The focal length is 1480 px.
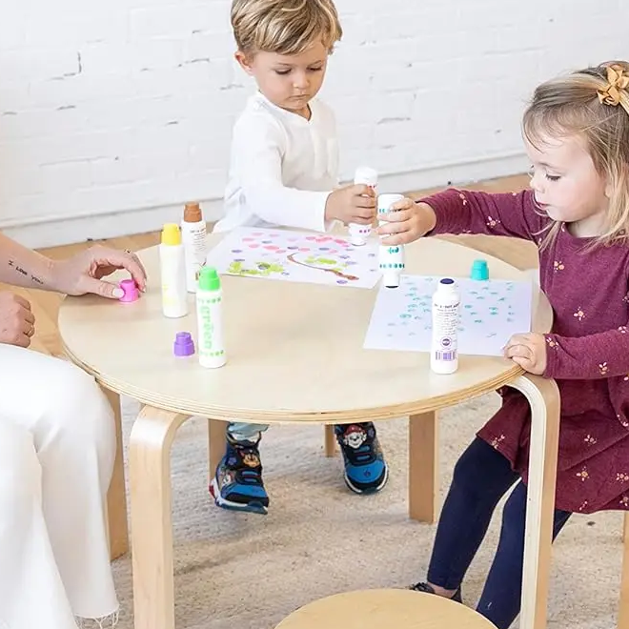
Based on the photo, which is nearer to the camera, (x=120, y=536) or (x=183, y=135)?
(x=120, y=536)

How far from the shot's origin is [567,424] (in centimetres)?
198

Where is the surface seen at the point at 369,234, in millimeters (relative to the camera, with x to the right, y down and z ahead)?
(78, -116, 2172)

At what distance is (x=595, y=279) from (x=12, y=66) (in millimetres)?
1905

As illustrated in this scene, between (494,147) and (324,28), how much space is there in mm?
1887

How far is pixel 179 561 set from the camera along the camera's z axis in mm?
2272

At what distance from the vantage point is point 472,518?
6.77ft

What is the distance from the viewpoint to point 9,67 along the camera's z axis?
3.42 metres

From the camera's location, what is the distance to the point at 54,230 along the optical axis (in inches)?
142

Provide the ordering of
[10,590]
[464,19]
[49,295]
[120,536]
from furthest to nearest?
[464,19] → [49,295] → [120,536] → [10,590]

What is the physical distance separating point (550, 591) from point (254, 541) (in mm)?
455

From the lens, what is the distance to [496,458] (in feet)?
6.71

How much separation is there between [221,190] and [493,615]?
6.38 ft

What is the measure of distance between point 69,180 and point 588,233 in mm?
1897

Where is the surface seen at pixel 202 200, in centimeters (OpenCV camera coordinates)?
(-29, -29, 377)

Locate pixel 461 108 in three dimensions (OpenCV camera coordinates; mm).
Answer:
(389, -550, 4006)

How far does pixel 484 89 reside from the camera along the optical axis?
4.02 metres

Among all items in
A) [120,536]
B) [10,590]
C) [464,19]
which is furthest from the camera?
[464,19]

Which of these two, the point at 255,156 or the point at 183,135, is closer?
the point at 255,156

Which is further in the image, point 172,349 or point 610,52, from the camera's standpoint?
point 610,52

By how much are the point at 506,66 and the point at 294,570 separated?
83.9 inches

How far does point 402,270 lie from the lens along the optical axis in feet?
6.59

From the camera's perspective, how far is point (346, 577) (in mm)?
2227
